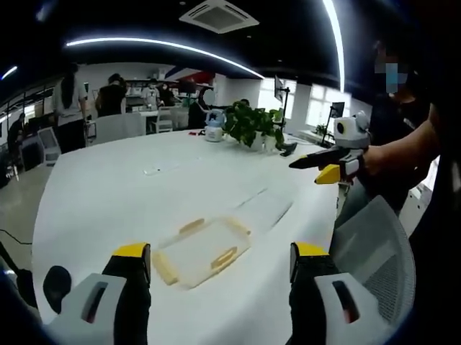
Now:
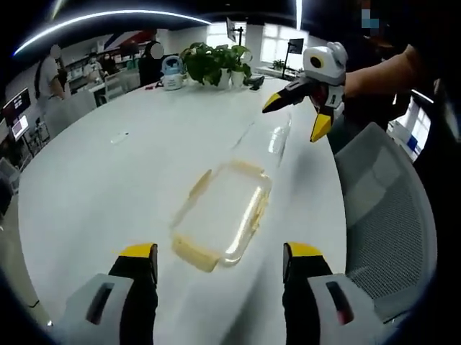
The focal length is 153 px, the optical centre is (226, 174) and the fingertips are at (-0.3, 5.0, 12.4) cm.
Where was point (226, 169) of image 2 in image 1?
[219, 222]
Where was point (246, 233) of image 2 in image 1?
[209, 272]
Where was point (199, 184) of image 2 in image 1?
[189, 226]
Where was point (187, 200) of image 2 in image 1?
[178, 234]
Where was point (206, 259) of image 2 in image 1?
[171, 276]
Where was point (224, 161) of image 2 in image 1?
[221, 216]
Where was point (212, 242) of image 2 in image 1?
[182, 268]
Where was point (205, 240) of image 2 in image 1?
[178, 264]
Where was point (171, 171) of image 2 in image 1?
[177, 210]
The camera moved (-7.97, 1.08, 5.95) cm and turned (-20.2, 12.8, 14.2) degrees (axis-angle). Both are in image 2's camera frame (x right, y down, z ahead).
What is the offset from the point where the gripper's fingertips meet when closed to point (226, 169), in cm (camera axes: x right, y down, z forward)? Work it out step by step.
Match in image 1: (219, 222)
Lens distortion: small
With the camera's turn undone = (219, 222) rotated by (20.2, -12.8, -14.2) degrees = (190, 172)
Shift in x = 190 − 226 = -36 px
Pixels from centre = 190 − 226 = -36 px
Depth = (focal length × move right − pixels from centre × move ahead) / shift = (153 × (-7.97) − (-36) × 5.95) / (-36) = (-1219.41 − (-214.2)) / (-36) = -1005.21 / (-36) = 27.9 cm
Right of the camera = (x − centre x) × depth / focal length = (226 − 226) × 27.9 / 153 = 0.0 cm
Down from the camera = (y − centre y) × depth / focal length = (169 − 174) × 27.9 / 153 = -0.9 cm
From the fingertips = (right, down, depth) − fingertips = (0.0, -0.9, 27.9) − (-0.3, 5.0, 12.4) = (0.3, -5.9, 15.5) cm
Would the fingertips close on that exact spot? no
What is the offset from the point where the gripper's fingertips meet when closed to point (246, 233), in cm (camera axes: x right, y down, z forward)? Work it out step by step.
Match in image 1: (209, 272)
Lens distortion: noticeable, but triangulation still works here
With the camera's turn undone = (209, 272) rotated by (20.2, -12.8, -14.2) degrees = (194, 215)
Shift in x = 194 − 246 = -52 px
Pixels from centre = 194 − 226 = -32 px
Depth = (focal length × move right − pixels from centre × move ahead) / shift = (153 × (-7.97) − (-32) × 5.95) / (-52) = (-1219.41 − (-190.4)) / (-52) = -1029.01 / (-52) = 19.8 cm
Right of the camera ≈ 2.7 cm
Down from the camera ≈ 8.1 cm
From the fingertips = (right, down, depth) − fingertips = (2.7, 8.1, 19.8) − (-0.3, 5.0, 12.4) = (3.0, 3.1, 7.4) cm
Would the fingertips close on that exact spot? no
